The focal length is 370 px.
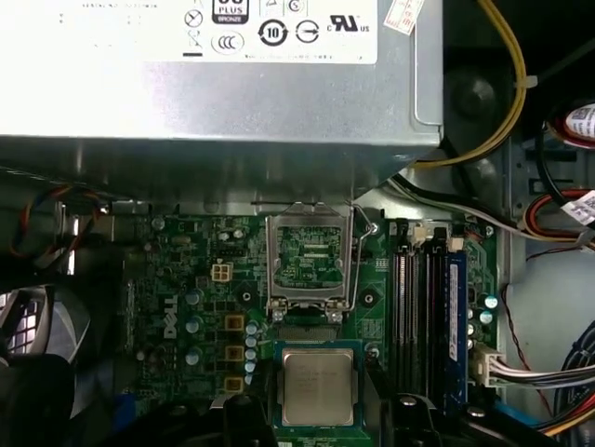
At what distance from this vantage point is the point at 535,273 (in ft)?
0.790

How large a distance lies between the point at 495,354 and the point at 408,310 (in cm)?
5.1

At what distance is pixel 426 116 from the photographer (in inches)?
3.45

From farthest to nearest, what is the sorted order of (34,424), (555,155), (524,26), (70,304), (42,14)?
(555,155)
(524,26)
(70,304)
(34,424)
(42,14)

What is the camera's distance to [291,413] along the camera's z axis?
0.501ft

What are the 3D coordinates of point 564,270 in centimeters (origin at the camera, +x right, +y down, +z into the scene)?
(17.7, 2.8, 24.1)

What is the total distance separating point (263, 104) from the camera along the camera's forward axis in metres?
0.087

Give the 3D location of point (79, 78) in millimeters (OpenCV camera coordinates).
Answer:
(-52, -35, 86)

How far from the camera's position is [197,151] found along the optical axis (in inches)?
3.87

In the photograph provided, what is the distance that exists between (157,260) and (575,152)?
27.6 centimetres

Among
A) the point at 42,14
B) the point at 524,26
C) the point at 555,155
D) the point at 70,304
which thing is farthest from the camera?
the point at 555,155

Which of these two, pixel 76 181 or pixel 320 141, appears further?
pixel 76 181

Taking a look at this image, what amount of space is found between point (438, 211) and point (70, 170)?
0.659 feet

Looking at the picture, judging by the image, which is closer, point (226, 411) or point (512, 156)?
point (226, 411)

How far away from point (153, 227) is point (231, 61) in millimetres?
163

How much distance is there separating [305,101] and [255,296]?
0.522 feet

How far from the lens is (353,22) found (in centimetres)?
8.8

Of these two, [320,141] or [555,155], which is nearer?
[320,141]

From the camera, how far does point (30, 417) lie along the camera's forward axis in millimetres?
120

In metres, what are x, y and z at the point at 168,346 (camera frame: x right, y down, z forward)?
(-0.079, 0.073, 0.225)

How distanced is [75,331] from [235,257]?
94 mm

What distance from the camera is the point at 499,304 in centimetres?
23.7

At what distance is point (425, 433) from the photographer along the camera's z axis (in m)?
0.092
